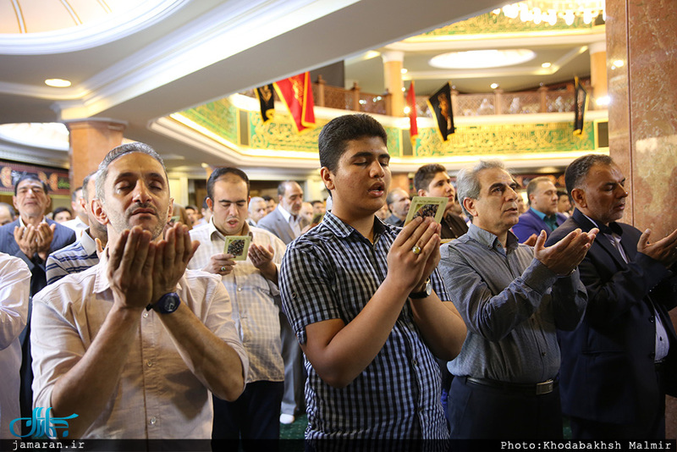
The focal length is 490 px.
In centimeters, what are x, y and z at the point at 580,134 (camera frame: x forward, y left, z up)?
(1355, -663, 252)

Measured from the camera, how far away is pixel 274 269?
2.72m

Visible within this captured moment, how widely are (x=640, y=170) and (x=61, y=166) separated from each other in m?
14.1

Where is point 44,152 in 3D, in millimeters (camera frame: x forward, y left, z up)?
(12359, 7358, 1832)

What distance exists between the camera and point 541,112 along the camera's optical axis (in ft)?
48.0

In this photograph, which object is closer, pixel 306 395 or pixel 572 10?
pixel 306 395

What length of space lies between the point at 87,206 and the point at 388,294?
1.38 meters

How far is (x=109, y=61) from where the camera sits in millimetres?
5777

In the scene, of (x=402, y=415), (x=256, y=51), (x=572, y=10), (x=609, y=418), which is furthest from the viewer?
(x=572, y=10)

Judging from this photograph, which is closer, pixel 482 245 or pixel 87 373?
pixel 87 373

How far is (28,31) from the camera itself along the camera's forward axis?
5484 mm

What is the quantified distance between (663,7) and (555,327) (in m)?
1.98

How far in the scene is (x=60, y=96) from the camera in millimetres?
6770

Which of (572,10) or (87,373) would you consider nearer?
(87,373)

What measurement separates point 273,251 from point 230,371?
157 cm

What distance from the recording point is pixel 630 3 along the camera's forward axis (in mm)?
2891

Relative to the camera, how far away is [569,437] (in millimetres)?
3391

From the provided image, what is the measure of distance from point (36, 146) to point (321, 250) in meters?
12.6

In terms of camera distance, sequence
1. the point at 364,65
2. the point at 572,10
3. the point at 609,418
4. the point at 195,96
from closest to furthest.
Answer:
the point at 609,418 → the point at 195,96 → the point at 572,10 → the point at 364,65

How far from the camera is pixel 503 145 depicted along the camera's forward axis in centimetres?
1437

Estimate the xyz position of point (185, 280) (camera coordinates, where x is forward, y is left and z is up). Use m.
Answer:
(1.49, 0.46, -0.16)

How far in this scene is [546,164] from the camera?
46.7 ft

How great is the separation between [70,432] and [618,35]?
3.38 metres
